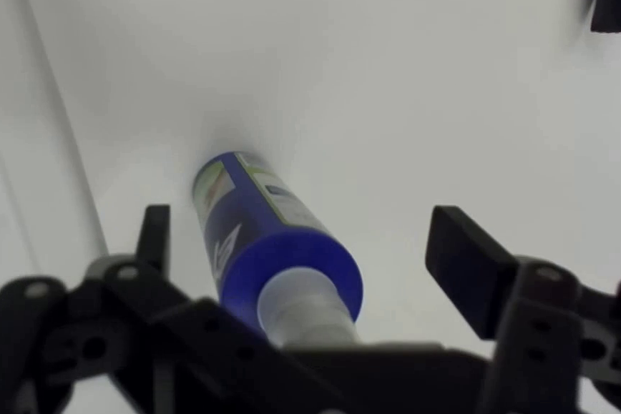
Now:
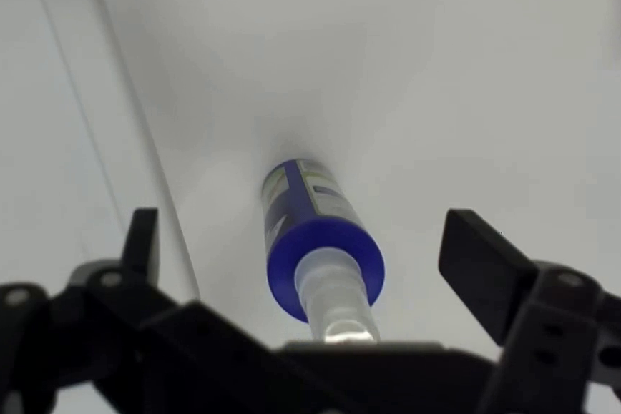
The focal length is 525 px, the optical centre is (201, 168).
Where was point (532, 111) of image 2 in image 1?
[480, 106]
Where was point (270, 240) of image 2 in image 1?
[221, 254]
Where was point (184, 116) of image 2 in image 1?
[102, 98]
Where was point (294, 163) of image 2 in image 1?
[232, 157]
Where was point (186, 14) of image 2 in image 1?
out of view
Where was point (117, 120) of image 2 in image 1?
[21, 96]
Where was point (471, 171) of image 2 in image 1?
[418, 169]
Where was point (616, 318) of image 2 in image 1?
on the gripper
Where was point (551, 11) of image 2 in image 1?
[504, 0]
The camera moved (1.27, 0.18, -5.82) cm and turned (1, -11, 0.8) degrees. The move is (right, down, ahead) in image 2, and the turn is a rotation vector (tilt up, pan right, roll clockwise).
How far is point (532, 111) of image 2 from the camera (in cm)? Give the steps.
Match in image 1: (480, 106)
Lens distortion: small
Corrected for the turn = (480, 106) rotated by (-1, 11, -0.8) degrees = (624, 102)
Disparity in x = 624 - 532 = 92 px
Pixels from centre = 624 - 201 = 423 px
Depth = (focal length * move right - pixels from centre * move ahead) / disparity = (525 * 1.27 - 423 * (-5.82)) / 92 = (666.75 - (-2461.86)) / 92 = 3128.61 / 92 = 34.0 cm
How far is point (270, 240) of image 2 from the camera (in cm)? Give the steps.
Match in image 1: (221, 254)
Lens distortion: small
Corrected for the turn = (221, 254) rotated by (-1, 11, -0.8) degrees = (326, 265)
Disparity in x = 326 - 270 = 56 px
Pixels from centre = 326 - 201 = 125 px
Depth = (focal length * move right - pixels from centre * move ahead) / disparity = (525 * 1.27 - 125 * (-5.82)) / 56 = (666.75 - (-727.5)) / 56 = 1394.25 / 56 = 24.9 cm
